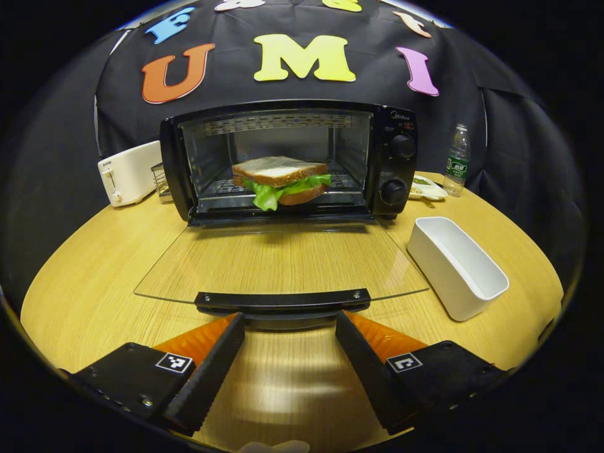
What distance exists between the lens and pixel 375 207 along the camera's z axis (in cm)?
27.7

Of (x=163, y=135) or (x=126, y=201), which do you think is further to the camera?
(x=126, y=201)

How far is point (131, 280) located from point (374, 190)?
1.198ft

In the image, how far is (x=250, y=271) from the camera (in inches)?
8.78

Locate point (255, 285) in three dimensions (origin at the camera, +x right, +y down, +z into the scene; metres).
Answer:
(-0.050, 0.072, 0.204)

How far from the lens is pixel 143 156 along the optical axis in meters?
0.396

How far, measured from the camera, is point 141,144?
51.8 centimetres

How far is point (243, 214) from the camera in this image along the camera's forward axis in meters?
0.277

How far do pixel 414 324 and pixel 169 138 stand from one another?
37.2 centimetres

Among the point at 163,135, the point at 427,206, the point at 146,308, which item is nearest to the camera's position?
the point at 146,308

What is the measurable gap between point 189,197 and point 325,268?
0.738ft

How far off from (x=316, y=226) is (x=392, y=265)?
130mm

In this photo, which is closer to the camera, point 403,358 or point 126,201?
point 403,358

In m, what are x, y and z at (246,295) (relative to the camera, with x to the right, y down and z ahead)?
(-0.044, 0.063, 0.149)

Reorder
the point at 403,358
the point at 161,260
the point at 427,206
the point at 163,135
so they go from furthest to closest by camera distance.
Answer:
the point at 427,206, the point at 161,260, the point at 163,135, the point at 403,358

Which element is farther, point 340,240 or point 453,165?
point 453,165

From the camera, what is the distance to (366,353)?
8.1cm

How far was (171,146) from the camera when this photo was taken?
20.4 cm

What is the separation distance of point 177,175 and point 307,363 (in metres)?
0.293

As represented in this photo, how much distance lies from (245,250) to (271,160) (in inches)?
6.37

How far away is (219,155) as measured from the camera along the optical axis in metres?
0.347

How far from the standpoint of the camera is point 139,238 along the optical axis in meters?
0.272

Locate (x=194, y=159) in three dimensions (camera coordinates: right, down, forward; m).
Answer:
(-0.160, -0.116, 0.255)
